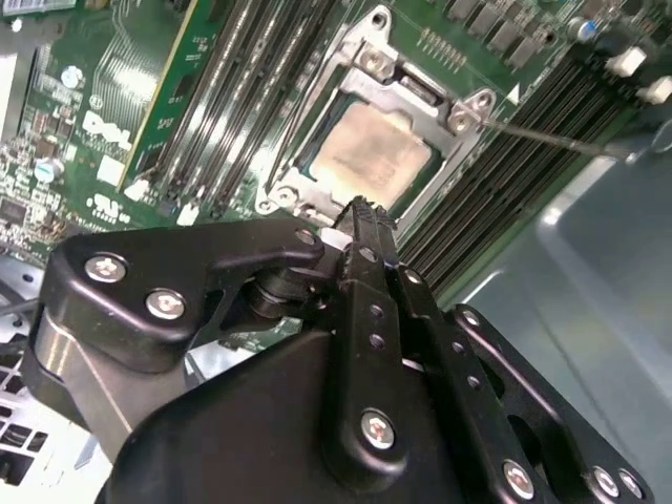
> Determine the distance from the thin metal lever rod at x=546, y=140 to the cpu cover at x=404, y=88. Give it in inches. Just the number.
2.8
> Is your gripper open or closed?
Closed
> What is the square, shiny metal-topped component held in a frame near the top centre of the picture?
A computer processor (CPU)
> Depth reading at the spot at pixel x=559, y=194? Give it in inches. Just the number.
8.0
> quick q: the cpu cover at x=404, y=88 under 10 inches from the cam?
yep
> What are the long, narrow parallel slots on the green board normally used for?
Holding memory (RAM) modules
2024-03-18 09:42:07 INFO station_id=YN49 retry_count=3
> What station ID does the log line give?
YN49
